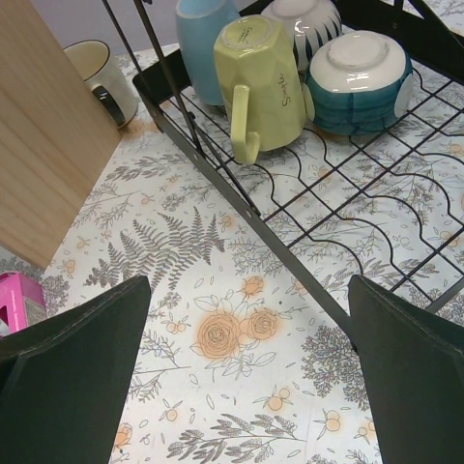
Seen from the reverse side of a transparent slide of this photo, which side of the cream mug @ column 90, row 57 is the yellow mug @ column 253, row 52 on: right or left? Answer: Left.
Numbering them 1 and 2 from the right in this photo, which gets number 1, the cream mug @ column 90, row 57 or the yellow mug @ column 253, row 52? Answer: The yellow mug.
